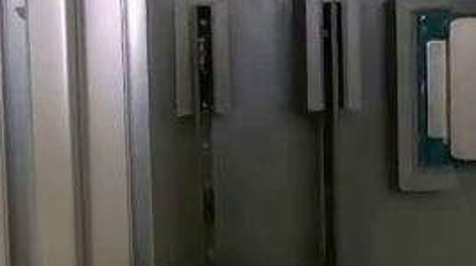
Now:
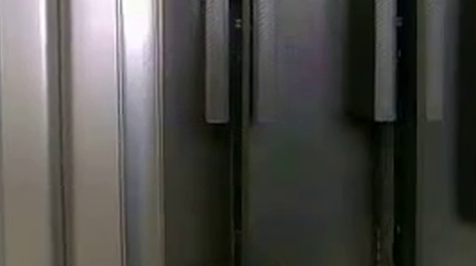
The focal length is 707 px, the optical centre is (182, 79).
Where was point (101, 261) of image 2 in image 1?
[111, 218]
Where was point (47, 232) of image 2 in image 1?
[69, 196]
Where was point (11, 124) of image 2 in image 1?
[40, 112]
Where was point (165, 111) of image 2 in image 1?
[159, 102]
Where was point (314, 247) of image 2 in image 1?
[275, 207]
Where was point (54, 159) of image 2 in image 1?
[74, 140]
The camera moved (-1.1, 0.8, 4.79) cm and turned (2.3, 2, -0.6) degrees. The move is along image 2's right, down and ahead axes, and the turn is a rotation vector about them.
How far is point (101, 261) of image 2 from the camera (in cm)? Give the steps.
In image 1: (111, 218)
Lens distortion: small
Without the rotation = (111, 218) rotated by (-2.3, -2, 0.6) degrees = (84, 247)
Shift in x = 84 - 101 = -17 px
Pixels from centre = 84 - 182 = -98 px
Depth = (focal length × move right - pixels from centre × move ahead) / shift = (707 × (-1.1) - (-98) × 4.79) / (-17) = (-777.7 - (-469.42)) / (-17) = -308.28 / (-17) = 18.1 cm
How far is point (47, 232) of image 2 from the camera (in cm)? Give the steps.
In image 1: (69, 196)
Lens distortion: small
Without the rotation = (69, 196) rotated by (-2.3, -2, 0.6) degrees = (41, 225)
Shift in y = 225 - 232 = -7 px, too small to triangulate
Depth by eye ≈ 18.0 cm
